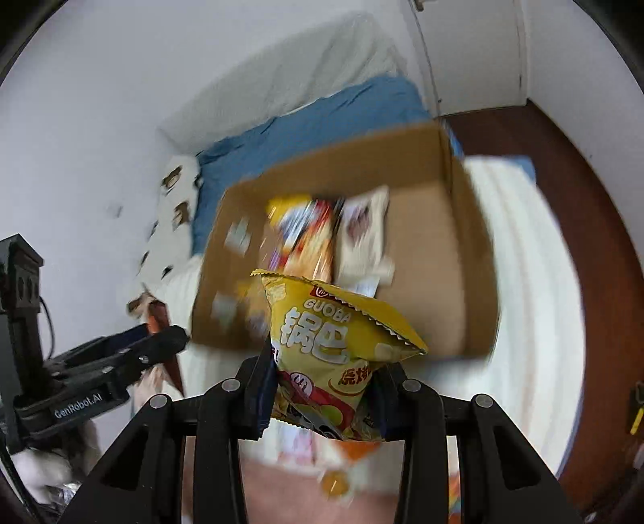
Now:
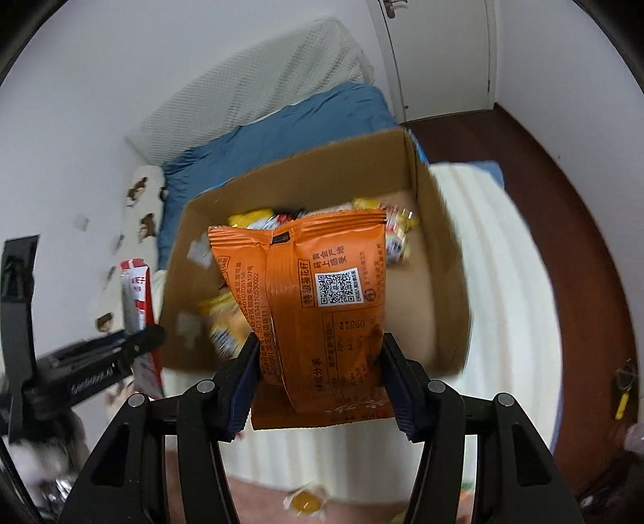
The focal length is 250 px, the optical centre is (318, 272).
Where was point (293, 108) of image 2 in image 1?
[327, 100]
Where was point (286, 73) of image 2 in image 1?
[319, 66]
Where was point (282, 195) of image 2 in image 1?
[320, 183]
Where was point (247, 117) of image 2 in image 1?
[281, 108]
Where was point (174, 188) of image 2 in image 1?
[209, 177]
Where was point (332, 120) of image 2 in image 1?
[367, 112]
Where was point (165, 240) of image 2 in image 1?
[200, 227]
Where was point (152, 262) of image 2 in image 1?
[186, 248]
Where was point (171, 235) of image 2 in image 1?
[206, 222]
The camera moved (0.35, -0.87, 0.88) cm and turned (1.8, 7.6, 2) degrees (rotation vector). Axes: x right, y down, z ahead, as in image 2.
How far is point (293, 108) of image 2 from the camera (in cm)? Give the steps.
In image 1: (327, 100)
Lens distortion: too large to triangulate
Estimated depth ≈ 115.0 cm
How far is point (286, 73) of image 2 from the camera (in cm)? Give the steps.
In image 1: (319, 66)
Lens distortion: too large to triangulate
Estimated depth ≈ 104.6 cm
